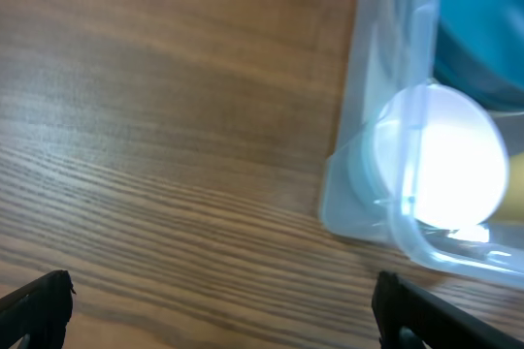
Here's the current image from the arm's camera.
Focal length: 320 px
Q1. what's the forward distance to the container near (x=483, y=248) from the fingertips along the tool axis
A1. 0.177 m

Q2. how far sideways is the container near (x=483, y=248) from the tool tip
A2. right by 0.259 m

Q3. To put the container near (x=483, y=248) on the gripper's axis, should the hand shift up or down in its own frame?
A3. down

